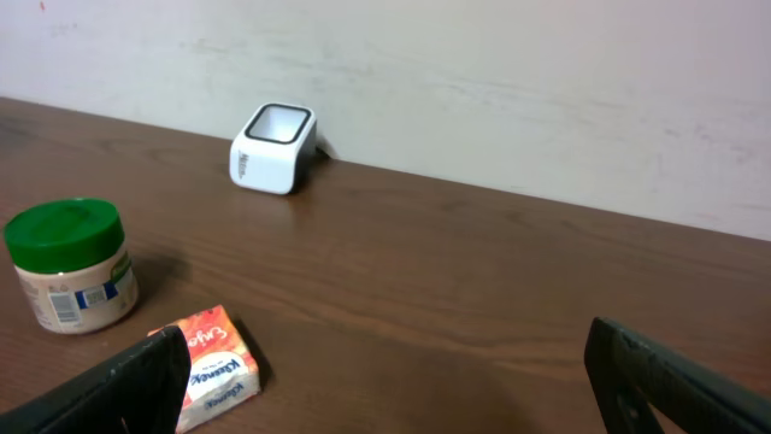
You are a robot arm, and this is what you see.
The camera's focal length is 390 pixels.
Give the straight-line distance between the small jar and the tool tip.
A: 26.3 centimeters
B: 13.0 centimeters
A: 26.3 centimeters
